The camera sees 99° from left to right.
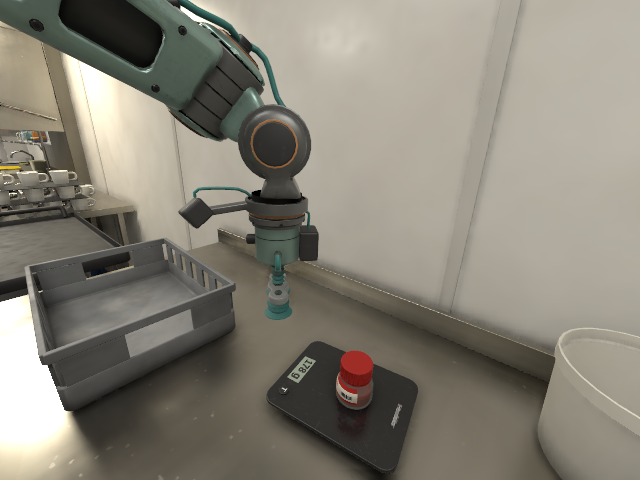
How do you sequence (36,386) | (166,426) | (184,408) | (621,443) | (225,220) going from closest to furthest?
(621,443) < (166,426) < (184,408) < (36,386) < (225,220)

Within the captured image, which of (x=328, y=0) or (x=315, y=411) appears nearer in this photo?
(x=315, y=411)

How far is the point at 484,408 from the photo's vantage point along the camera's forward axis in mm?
463

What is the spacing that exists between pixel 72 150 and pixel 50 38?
2708 millimetres

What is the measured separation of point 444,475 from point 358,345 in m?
0.259

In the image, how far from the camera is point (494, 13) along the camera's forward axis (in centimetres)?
45.8

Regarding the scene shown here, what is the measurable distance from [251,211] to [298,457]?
0.349 meters

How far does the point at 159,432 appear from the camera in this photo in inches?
16.05

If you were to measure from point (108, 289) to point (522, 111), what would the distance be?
3.426 ft

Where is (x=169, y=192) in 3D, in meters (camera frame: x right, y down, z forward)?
(-0.772, -0.244, 1.407)

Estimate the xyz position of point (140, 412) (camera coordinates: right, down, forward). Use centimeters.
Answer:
(-28.6, 27.5, 43.6)

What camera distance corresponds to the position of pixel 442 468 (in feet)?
1.230

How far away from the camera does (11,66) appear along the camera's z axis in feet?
5.896

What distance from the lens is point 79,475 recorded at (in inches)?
13.90

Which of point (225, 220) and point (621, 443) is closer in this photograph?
point (621, 443)

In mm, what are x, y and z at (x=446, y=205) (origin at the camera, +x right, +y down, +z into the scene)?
(267, -73, 579)

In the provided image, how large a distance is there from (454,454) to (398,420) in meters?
0.083

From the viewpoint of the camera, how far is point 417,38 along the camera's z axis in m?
0.537

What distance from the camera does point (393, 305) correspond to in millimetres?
692

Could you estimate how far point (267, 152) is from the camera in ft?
0.830

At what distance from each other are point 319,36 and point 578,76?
52.9 cm

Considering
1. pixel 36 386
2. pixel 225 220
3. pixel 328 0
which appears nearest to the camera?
pixel 36 386

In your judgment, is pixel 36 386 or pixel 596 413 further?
pixel 36 386
